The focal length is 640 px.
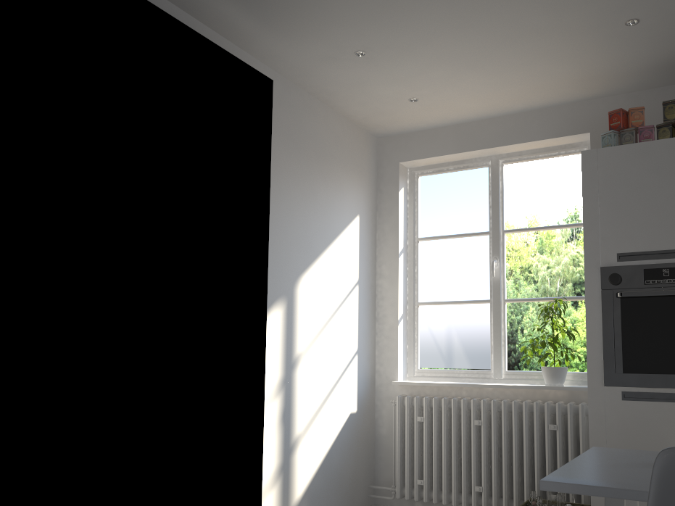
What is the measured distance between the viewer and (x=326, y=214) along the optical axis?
403cm

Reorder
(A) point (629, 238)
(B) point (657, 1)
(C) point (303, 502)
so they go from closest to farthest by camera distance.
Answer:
(B) point (657, 1) → (A) point (629, 238) → (C) point (303, 502)

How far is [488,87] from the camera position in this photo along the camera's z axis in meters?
3.82

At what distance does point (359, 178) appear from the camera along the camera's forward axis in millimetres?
4434

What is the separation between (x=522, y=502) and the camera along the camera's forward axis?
370 cm

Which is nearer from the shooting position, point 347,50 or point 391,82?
point 347,50

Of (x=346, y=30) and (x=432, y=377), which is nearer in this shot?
(x=346, y=30)

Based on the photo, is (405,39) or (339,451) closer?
(405,39)

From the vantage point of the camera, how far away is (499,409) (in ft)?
12.6

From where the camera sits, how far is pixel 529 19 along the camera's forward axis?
3080mm

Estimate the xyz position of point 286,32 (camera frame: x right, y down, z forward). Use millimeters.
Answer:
(-249, -1087, 3239)

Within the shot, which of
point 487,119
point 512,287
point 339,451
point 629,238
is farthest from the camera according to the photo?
point 512,287

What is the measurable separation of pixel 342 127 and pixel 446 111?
68cm

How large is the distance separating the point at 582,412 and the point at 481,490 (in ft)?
2.53

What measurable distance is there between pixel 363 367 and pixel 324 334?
1.79 ft

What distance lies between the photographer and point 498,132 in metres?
4.25

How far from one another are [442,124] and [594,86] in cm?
101

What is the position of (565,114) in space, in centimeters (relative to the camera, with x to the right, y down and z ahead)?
(142, -86, 404)

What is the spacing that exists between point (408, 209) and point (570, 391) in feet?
5.56

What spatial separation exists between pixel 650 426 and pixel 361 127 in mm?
2613

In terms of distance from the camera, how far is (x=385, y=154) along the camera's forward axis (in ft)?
15.3

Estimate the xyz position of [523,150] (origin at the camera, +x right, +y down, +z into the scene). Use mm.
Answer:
(1232, -679, 4287)

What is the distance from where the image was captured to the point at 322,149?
13.3 ft
